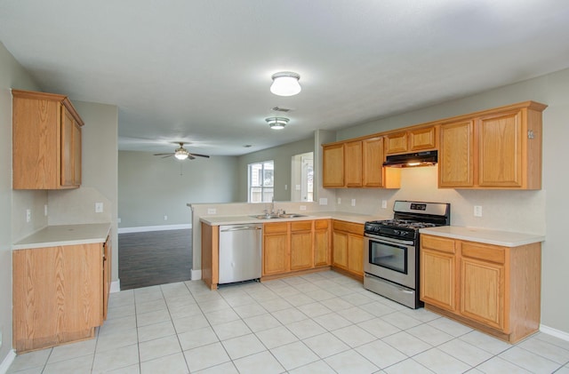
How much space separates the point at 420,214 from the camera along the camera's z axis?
3.89 m

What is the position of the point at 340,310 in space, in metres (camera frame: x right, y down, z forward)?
(0.61, 1.33, 3.26)

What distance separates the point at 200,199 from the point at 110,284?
612cm

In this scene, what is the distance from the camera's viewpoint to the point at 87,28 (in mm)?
2006

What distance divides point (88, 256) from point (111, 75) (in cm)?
166

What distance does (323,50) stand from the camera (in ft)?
7.57

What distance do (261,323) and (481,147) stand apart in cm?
278

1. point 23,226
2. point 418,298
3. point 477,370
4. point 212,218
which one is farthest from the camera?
point 212,218

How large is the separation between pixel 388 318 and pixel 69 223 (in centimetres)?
373

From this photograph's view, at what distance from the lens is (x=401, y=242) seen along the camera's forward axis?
342 cm

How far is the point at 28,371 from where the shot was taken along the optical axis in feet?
7.10

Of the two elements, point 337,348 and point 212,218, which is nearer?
point 337,348

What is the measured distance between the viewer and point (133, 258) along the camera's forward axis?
5.62 m

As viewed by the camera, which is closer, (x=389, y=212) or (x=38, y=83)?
(x=38, y=83)

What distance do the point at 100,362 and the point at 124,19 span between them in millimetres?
2446

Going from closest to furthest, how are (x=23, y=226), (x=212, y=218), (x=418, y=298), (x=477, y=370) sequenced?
(x=477, y=370) < (x=23, y=226) < (x=418, y=298) < (x=212, y=218)

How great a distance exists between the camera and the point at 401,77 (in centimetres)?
288

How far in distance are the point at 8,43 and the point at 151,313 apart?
8.69ft

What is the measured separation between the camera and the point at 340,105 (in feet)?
12.6

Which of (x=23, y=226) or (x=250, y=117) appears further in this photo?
(x=250, y=117)

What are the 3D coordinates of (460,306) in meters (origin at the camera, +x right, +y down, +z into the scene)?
(1.69, 1.15, 2.91)

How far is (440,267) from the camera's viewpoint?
3.07 metres

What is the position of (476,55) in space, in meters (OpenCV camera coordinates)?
(1.53, -1.04, 2.40)
